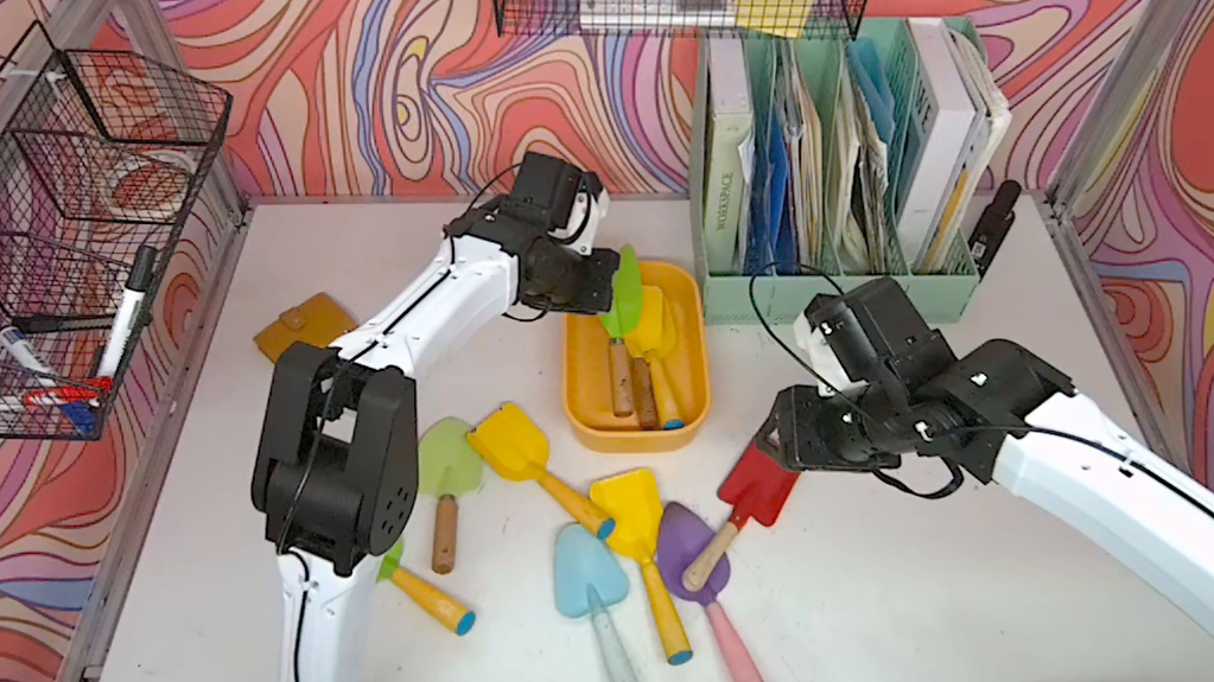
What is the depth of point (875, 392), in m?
0.645
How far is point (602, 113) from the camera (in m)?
1.164
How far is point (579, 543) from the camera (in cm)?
89.8
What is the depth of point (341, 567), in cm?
57.2
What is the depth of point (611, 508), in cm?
92.4
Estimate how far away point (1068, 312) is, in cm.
111.1
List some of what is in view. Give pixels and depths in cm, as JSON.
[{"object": "white book in organizer", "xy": [959, 152], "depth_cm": 98.7}, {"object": "black stapler", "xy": [997, 218], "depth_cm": 117.1}]
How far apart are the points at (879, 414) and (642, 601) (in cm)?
36.9
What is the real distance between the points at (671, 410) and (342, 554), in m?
0.474
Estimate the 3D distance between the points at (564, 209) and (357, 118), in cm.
48.2
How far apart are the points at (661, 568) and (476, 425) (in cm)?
26.7
